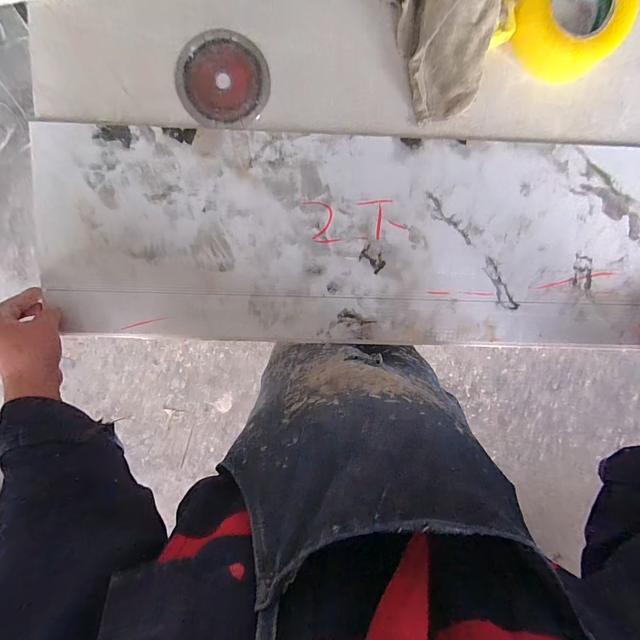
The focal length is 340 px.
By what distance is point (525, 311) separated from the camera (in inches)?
18.98

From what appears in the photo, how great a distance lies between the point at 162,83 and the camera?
464mm

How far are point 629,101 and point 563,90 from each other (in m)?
0.101

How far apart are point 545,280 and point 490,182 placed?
0.164 metres

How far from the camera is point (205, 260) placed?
483 mm

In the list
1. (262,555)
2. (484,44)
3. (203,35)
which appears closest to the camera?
(262,555)

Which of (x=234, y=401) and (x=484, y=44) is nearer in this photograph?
(x=484, y=44)

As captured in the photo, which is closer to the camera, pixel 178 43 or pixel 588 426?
pixel 178 43

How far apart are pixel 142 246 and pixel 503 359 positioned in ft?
4.753

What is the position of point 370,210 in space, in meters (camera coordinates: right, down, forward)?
(0.072, -0.153, 0.472)

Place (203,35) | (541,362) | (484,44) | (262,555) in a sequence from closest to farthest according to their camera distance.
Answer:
(262,555) → (484,44) → (203,35) → (541,362)

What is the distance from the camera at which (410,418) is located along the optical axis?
0.317 meters

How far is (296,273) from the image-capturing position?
0.483 m

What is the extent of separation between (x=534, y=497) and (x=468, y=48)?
174.7 cm

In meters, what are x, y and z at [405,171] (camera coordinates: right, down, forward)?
(0.119, -0.205, 0.464)

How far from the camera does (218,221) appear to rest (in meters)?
0.479

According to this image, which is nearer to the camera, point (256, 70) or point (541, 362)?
point (256, 70)

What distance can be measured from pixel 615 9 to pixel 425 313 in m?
0.435

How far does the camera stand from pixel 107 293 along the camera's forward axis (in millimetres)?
486

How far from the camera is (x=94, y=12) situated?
0.457 metres

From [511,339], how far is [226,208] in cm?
45.4

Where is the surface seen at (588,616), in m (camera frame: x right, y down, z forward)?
(0.183, 0.202, 0.215)

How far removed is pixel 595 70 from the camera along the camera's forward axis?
44.5 cm
